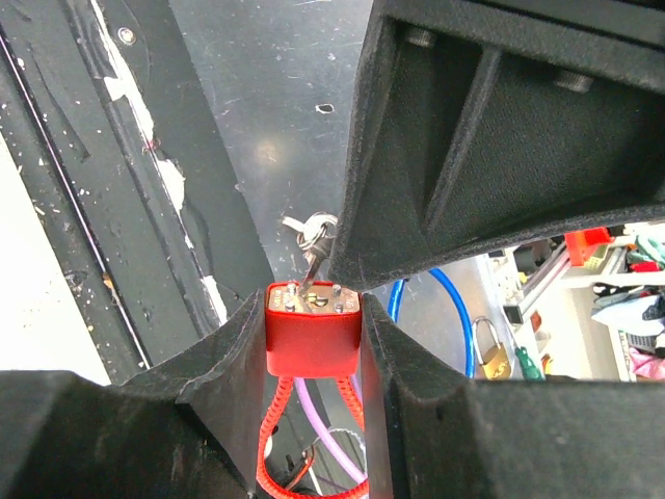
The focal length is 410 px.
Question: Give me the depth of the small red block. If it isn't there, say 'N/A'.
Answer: 139 mm or so.

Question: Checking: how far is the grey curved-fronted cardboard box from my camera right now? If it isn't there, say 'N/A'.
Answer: N/A

